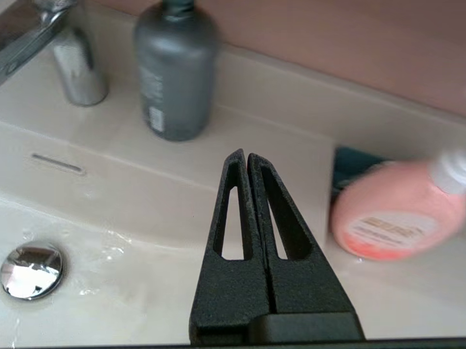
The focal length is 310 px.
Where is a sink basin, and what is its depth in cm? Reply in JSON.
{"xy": [118, 204], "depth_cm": 36.8}
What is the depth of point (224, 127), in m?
0.361
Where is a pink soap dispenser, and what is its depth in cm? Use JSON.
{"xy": [400, 209], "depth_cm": 27.4}
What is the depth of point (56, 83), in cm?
38.3
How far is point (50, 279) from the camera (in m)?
0.361
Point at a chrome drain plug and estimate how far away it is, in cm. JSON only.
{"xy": [31, 270], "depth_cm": 36.3}
